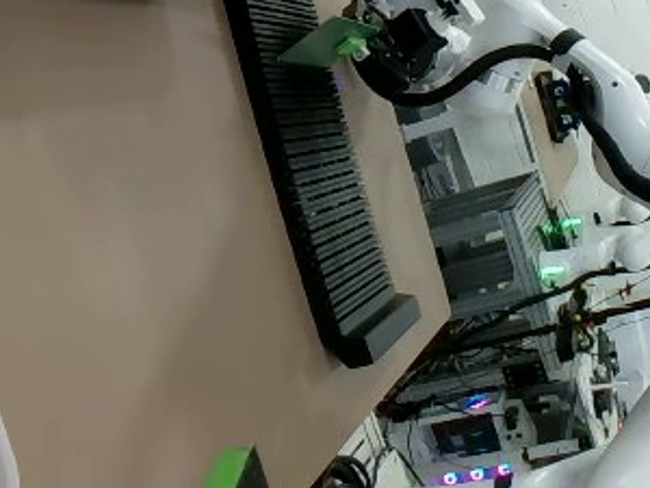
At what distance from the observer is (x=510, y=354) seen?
107.29 inches

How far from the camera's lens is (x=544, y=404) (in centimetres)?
283.0

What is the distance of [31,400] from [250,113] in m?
0.41

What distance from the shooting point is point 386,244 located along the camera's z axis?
1014 millimetres

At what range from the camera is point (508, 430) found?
9.423 ft

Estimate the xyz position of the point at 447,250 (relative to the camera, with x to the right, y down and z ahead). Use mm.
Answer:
(455, 25, 2907)

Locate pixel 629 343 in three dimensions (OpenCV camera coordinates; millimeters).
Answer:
(969, 327, 2373)

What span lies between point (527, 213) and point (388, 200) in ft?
6.05

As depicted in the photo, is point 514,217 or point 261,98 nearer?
point 261,98

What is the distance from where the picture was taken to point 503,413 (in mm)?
2841

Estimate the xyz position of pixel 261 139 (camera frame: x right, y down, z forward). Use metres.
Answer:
(-0.066, -0.104, 0.784)

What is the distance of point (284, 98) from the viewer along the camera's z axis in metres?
0.80

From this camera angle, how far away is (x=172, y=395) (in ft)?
1.88

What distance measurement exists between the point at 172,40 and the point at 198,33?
4.8cm

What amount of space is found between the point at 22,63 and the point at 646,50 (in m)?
3.91

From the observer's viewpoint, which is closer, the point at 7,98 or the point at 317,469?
the point at 7,98

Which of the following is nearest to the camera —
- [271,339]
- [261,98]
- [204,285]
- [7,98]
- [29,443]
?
[29,443]

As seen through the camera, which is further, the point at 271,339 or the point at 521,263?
the point at 521,263

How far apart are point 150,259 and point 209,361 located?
0.10 metres

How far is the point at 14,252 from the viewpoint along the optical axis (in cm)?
46.4

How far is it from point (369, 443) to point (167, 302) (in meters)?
0.60

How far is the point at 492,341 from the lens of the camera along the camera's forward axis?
2.62 meters

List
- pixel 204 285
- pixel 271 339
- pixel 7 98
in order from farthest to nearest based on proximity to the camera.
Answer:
pixel 271 339, pixel 204 285, pixel 7 98
